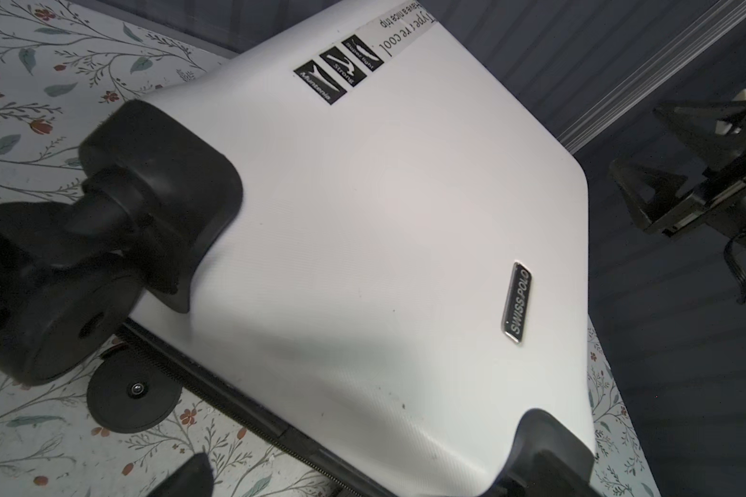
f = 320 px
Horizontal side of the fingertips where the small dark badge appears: right
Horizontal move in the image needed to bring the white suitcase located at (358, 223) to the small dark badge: right.
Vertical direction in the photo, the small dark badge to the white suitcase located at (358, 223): up.
